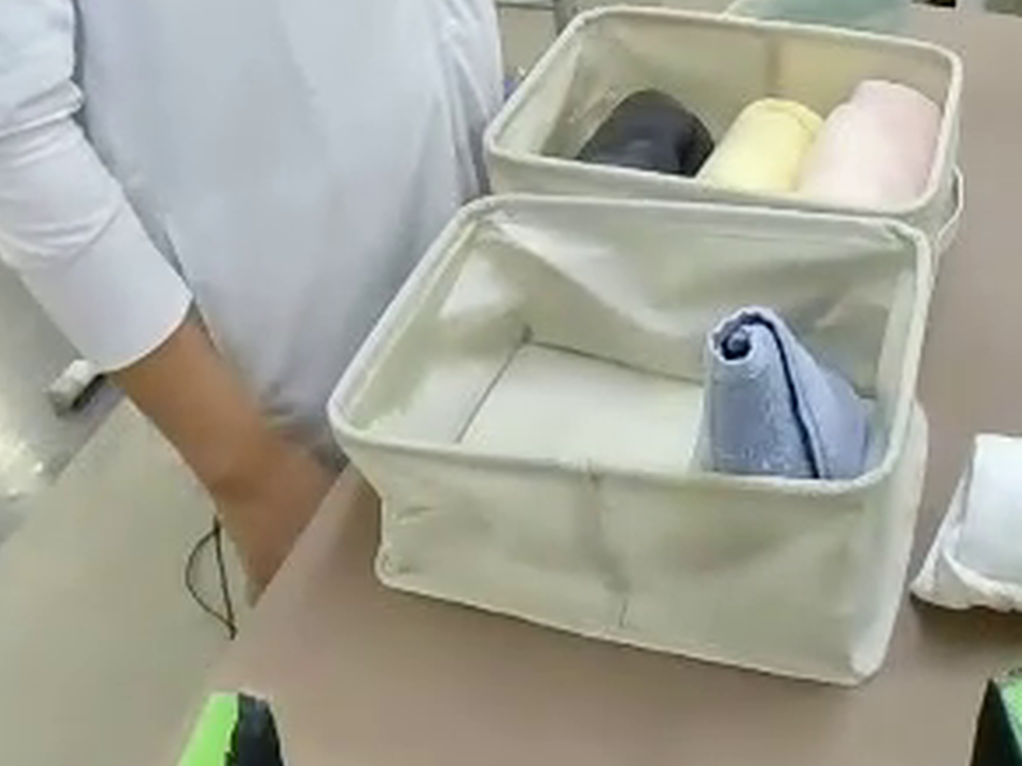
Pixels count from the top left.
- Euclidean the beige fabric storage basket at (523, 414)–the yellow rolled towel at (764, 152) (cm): 24.1
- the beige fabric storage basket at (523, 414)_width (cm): 32.8
